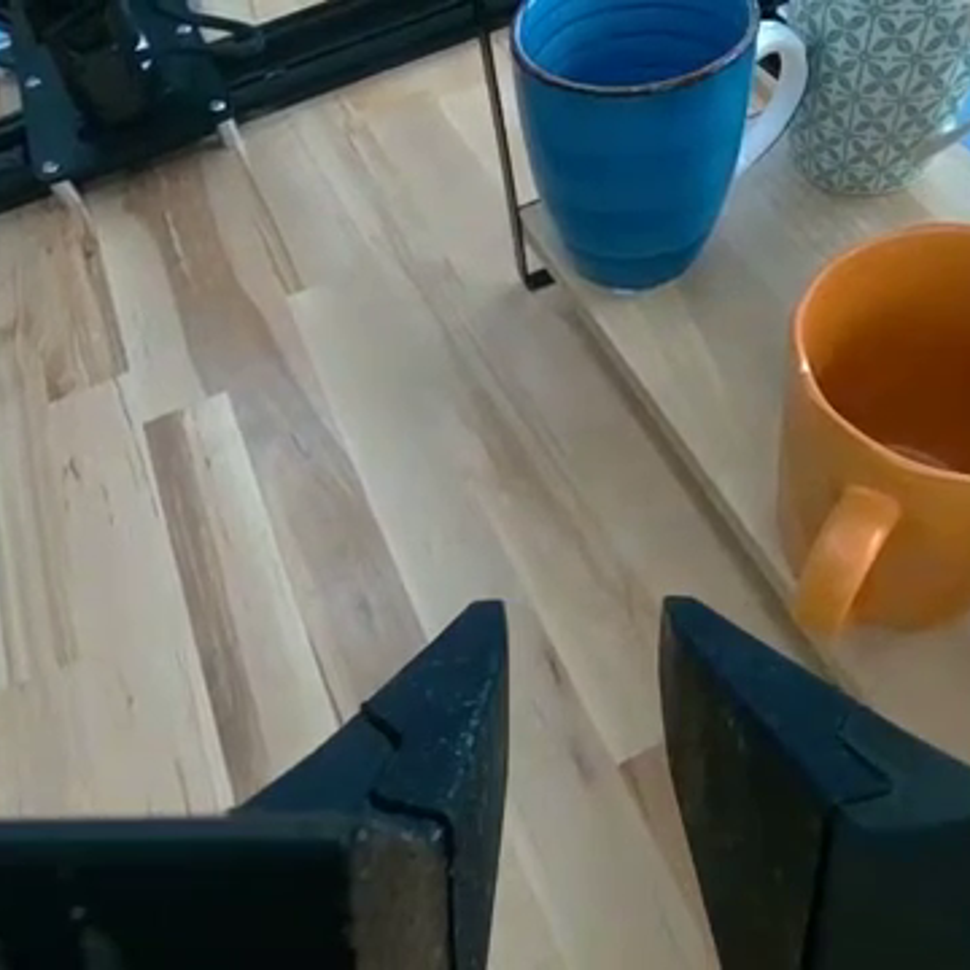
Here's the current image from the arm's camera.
From the camera's view, the space between the handle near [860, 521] and the glossy blue mug lies on which side of the glossy blue mug, left or right?
Answer: right
To tow the glossy blue mug over to the handle, which way should the robot drag it, right or left?
Answer: right
Assuming identical actual sizes, which would cover fewer pixels: the handle or the glossy blue mug?
Answer: the glossy blue mug
Reading the image line by line, starting at the top like a page of text, which of the handle or the glossy blue mug comes later?
Answer: the handle
Would the handle lead if the handle and the glossy blue mug got reeled in toward the camera together?
Answer: yes
